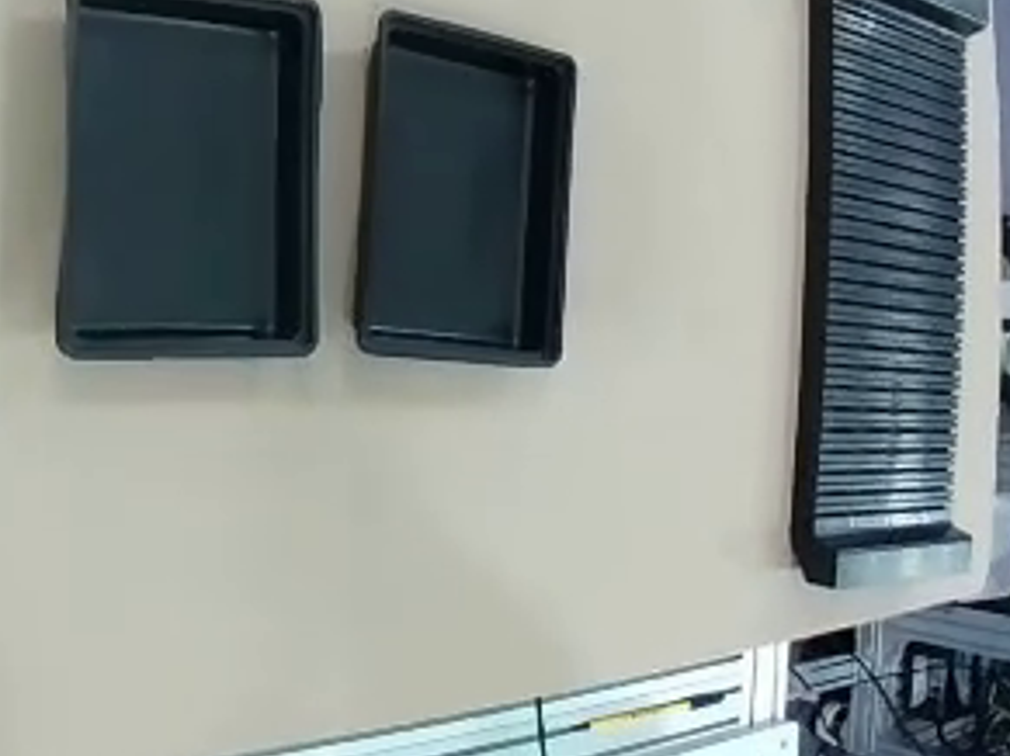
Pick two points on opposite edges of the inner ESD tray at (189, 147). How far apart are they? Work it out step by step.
True span ≈ 12.9 cm
Opposite edges: (66, 164), (312, 168)
Span in pixels = sqrt((312 - 66)^2 + (168 - 164)^2) = 246 px
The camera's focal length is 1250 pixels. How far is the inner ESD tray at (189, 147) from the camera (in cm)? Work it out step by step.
Distance = focal length * true span / span in pixels = 1250 * 12.9 / 246 = 65.5 cm
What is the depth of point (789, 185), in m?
0.869
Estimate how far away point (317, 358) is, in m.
0.684
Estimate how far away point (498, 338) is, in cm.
74.1
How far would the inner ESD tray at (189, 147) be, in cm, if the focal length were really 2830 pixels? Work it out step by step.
Distance = focal length * true span / span in pixels = 2830 * 12.9 / 246 = 148.4 cm
